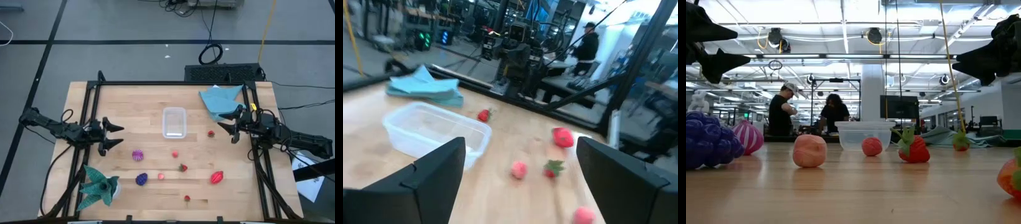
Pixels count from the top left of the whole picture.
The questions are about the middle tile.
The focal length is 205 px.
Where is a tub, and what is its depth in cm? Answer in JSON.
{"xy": [434, 133], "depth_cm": 42.9}
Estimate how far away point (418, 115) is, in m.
0.412
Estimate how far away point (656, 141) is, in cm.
79.2
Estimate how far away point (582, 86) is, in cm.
112.8
